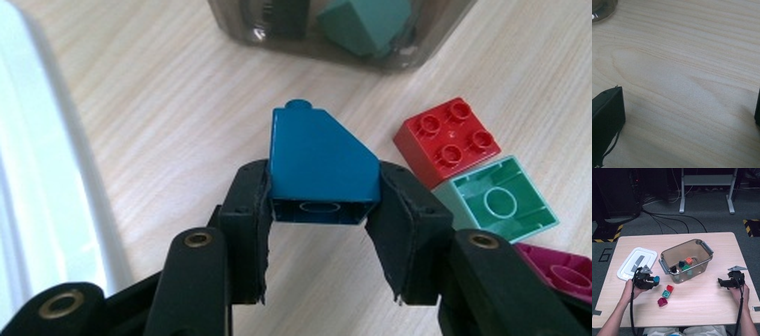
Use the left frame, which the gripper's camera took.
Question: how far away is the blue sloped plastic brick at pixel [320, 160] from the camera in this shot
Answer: 10.1 cm.

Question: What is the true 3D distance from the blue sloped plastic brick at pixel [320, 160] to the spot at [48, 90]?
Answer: 15.3 cm.

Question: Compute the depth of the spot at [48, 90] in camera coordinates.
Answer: 16.5 cm.

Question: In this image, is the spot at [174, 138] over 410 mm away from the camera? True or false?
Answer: False.

